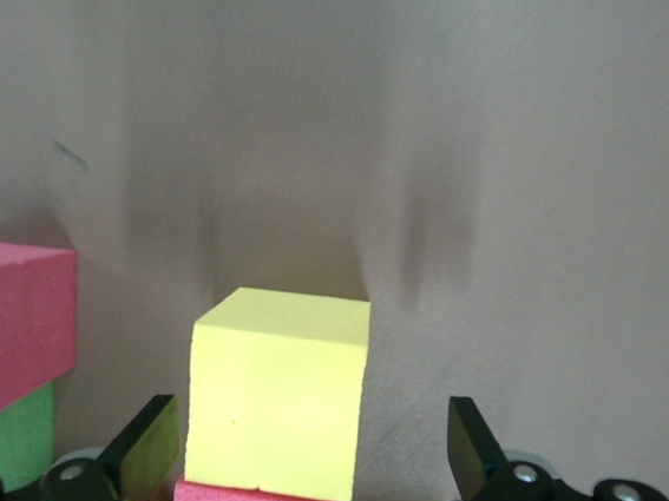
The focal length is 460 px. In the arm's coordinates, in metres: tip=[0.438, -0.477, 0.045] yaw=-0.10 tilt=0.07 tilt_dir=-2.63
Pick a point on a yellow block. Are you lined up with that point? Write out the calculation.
Yellow block: at (280, 357)
Spot straight below the gripper: (313, 423)
Offset right in the image ~ -0.010 m
Offset up in the image ~ 0.027 m
Image right, in the arm's axes = (cos(yaw), sin(yaw)) = (cos(-0.10), sin(-0.10)) = (0.995, -0.100)
Image up, in the arm's axes = (-sin(yaw), cos(yaw)) = (0.100, 0.995)
Move = offset right * image right + offset up * image up = -0.010 * (0.995, -0.100) + 0.027 * (0.100, 0.995) = (-0.007, 0.028) m
Goal = tip + move = (0.438, -0.477) + (-0.007, 0.028) = (0.431, -0.449) m
Distance to move = sqrt((-0.007)**2 + 0.028**2) = 0.029 m
Lined up (within 0.02 m)? 0.029 >= 0.02, so no
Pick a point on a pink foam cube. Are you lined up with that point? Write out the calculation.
Pink foam cube: at (17, 287)
Spot straight below the gripper: (313, 423)
Offset right in the image ~ -0.123 m
Offset up in the image ~ 0.047 m
Image right, in the arm's axes = (cos(yaw), sin(yaw)) = (cos(-0.10), sin(-0.10)) = (0.995, -0.100)
Image up, in the arm's axes = (-sin(yaw), cos(yaw)) = (0.100, 0.995)
Move = offset right * image right + offset up * image up = -0.123 * (0.995, -0.100) + 0.047 * (0.100, 0.995) = (-0.118, 0.059) m
Goal = tip + move = (0.438, -0.477) + (-0.118, 0.059) = (0.320, -0.418) m
Distance to move = sqrt((-0.118)**2 + 0.059**2) = 0.132 m
Lined up (within 0.02 m)? 0.132 >= 0.02, so no
